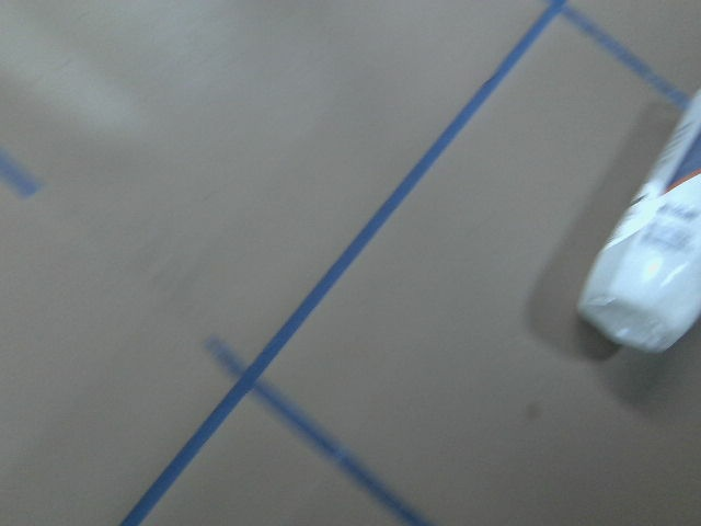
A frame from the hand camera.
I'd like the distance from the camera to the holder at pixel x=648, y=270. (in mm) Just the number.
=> 336
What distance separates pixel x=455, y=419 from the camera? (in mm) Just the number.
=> 361
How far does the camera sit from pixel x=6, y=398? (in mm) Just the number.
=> 329
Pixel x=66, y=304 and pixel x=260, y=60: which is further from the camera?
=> pixel x=260, y=60
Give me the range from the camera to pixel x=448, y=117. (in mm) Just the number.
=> 411
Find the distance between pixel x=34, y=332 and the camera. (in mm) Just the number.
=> 340
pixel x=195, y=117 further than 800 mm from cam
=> No
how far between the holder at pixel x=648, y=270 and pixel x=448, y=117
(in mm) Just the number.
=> 186
